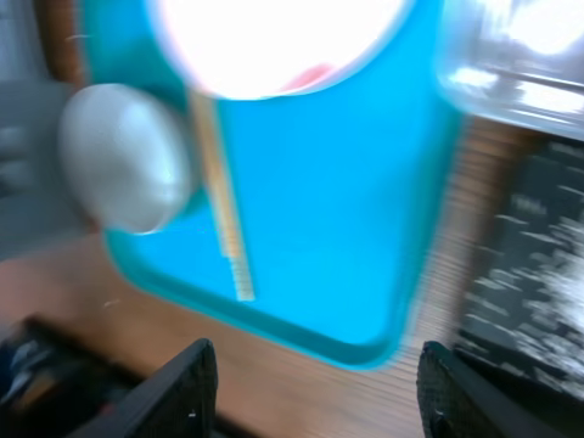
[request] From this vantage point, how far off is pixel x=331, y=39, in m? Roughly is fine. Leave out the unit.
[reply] 0.25
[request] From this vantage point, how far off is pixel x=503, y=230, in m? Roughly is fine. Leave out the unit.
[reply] 0.25
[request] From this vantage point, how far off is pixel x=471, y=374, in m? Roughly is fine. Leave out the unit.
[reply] 0.07
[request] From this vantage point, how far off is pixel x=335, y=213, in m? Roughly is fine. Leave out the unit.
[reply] 0.30
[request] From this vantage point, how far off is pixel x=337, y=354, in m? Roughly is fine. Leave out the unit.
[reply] 0.33
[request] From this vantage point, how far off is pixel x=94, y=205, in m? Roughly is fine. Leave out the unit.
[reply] 0.34
